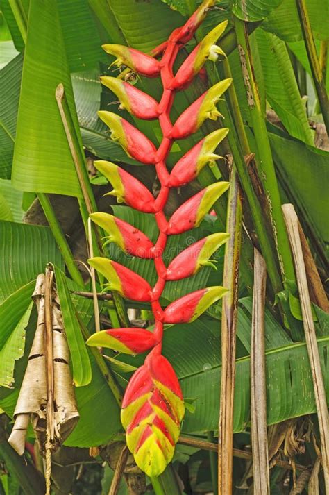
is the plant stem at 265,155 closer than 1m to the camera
no
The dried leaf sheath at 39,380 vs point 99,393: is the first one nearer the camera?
yes
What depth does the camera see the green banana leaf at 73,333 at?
1.52m from the camera.
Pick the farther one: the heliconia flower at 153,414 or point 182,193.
Point 182,193 is more distant.
